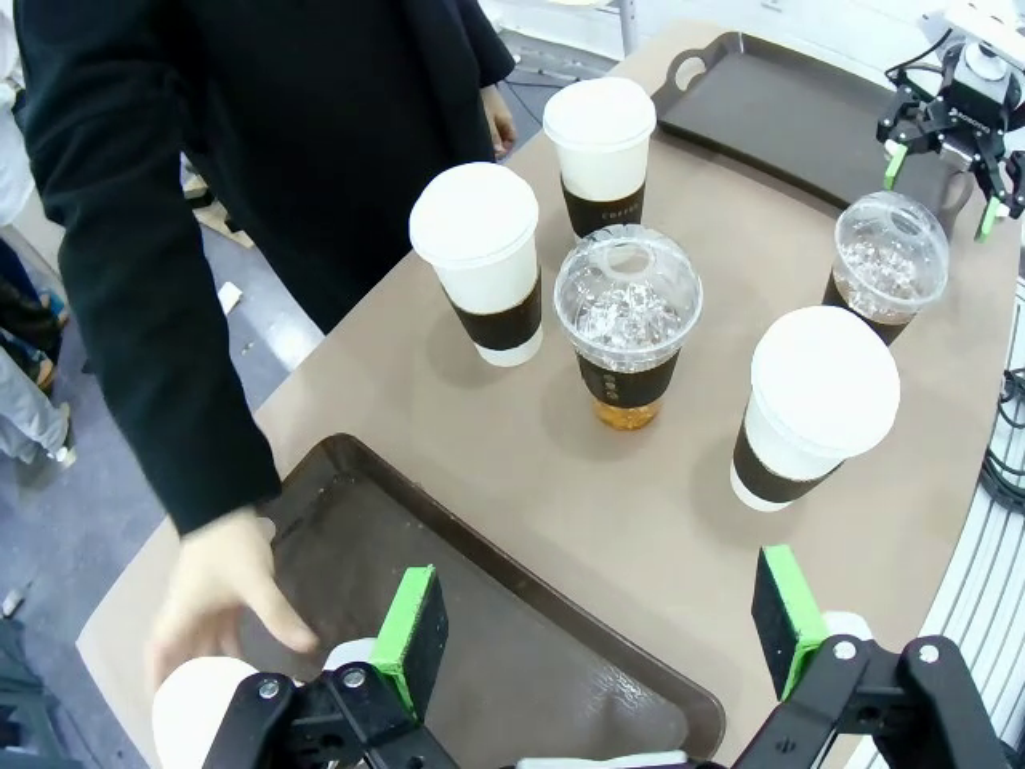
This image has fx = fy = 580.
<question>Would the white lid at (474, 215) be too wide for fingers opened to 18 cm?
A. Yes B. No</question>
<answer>B.</answer>
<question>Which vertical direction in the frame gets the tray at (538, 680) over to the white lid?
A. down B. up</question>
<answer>B.</answer>
